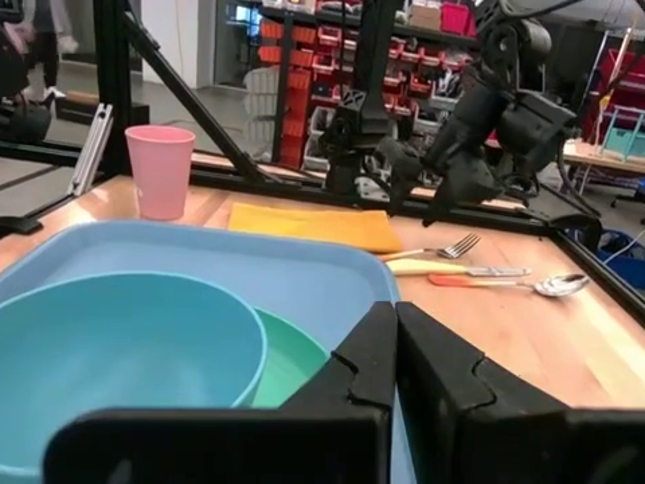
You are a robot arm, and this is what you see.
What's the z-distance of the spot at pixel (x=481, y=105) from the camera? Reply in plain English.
That's 50.5 cm.

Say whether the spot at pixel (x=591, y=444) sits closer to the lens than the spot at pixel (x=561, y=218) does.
yes

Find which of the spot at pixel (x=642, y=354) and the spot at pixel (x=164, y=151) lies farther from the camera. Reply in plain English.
Looks like the spot at pixel (x=164, y=151).

